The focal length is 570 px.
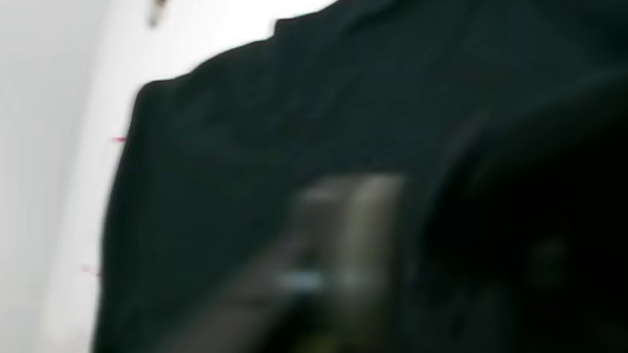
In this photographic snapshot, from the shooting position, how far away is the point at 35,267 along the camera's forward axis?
832mm

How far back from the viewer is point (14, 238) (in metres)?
0.830

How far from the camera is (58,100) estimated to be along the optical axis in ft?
2.730

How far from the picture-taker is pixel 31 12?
826mm

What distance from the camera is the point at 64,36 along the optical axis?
0.831 metres
